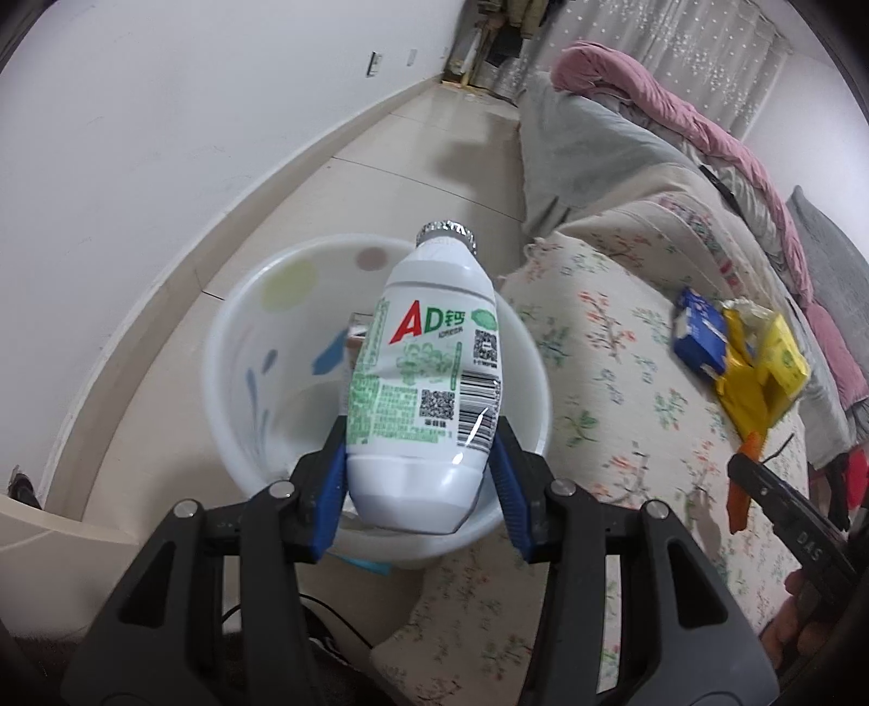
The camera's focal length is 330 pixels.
Input: What's the distance to the white bin located at column 239, row 380 from the camera position in metres? Format: JSON
Output: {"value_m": 0.172}
Input: I'm curious how wide the white AD bottle located at column 429, row 380 is. Use metres. Format: JSON
Output: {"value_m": 0.051}
Input: Can you estimate how far the white AD bottle located at column 429, row 380 is from the white bin located at column 239, row 380 in metres? Format: JSON
Output: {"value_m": 0.127}
